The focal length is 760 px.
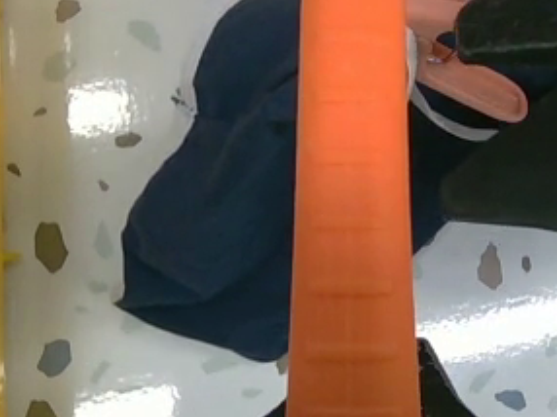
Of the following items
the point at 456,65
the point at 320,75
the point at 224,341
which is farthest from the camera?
the point at 224,341

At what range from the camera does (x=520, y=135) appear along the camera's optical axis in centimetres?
21.0

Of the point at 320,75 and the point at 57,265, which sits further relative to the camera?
the point at 57,265

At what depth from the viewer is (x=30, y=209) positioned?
1.089 feet

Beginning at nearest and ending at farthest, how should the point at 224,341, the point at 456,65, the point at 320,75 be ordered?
1. the point at 320,75
2. the point at 456,65
3. the point at 224,341

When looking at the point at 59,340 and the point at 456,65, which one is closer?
the point at 456,65

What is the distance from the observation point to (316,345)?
7.3 centimetres

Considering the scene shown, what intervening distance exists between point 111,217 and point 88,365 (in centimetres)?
6.2

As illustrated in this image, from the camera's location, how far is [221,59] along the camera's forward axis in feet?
1.003

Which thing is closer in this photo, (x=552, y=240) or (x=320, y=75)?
(x=320, y=75)

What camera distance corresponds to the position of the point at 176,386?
0.335 meters

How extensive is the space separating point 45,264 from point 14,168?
4.0 cm

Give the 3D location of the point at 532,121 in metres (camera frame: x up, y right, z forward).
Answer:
(0.025, 0.073, 0.212)

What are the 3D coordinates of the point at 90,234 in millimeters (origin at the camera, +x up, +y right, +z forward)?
(-11, -76, 333)

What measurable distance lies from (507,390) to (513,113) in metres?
0.189

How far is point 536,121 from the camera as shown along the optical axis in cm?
21.2

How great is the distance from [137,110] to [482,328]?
0.179m

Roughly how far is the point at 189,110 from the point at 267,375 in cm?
11.9

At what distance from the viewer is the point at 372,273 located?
0.073 m

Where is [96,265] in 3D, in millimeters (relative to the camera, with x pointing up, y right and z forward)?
(-24, -73, 333)

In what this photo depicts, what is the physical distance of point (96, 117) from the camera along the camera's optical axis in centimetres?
33.4

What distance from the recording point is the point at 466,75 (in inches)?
7.34

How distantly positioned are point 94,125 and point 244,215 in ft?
0.291
